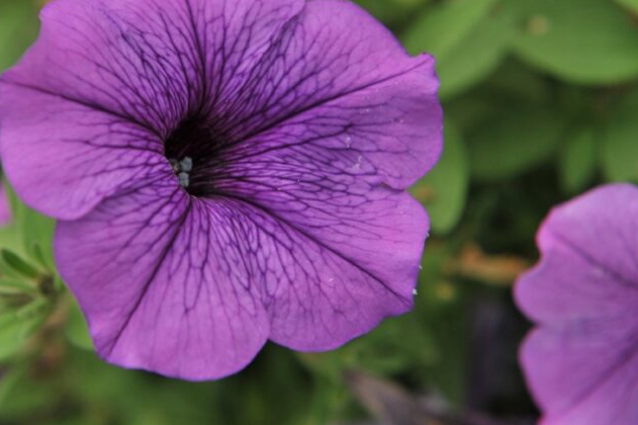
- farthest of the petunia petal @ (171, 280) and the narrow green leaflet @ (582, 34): The narrow green leaflet
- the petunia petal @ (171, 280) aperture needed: 31 mm
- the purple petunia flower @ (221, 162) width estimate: 62 mm
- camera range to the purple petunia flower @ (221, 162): 226 mm
